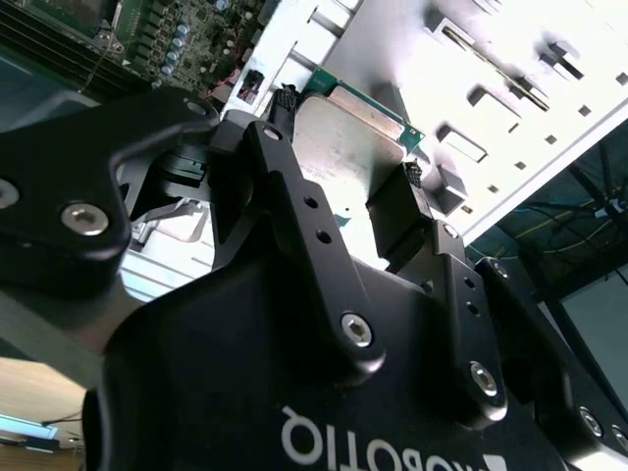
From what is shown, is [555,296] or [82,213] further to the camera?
[555,296]

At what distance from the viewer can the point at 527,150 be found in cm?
42.9

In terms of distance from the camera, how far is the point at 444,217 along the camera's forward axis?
1.450 ft

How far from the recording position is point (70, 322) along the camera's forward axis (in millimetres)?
63

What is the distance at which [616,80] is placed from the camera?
0.377 m

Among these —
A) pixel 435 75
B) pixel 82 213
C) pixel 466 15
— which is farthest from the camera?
pixel 435 75

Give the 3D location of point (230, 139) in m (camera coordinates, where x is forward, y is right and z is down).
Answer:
(0.114, -0.024, -0.028)

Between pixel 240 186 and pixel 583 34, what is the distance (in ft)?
1.293

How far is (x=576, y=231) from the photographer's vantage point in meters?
1.553

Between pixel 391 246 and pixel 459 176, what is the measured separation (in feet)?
1.125

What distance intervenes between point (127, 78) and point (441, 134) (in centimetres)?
31.5

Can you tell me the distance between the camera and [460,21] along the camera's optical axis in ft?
1.110

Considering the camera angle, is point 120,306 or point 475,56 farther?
point 475,56

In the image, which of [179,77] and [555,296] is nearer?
[179,77]

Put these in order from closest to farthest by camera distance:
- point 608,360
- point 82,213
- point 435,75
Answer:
point 82,213 < point 435,75 < point 608,360

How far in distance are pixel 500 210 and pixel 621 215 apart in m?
0.872

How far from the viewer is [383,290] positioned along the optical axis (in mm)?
94

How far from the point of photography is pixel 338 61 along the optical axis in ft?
1.197

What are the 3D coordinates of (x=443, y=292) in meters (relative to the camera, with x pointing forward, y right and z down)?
(0.099, 0.034, 0.015)

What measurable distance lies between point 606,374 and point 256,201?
1.593 metres

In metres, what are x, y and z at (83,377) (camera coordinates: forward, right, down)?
(0.064, -0.038, 0.024)

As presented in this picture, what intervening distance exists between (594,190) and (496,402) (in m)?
1.375

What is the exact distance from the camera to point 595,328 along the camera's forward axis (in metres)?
1.302
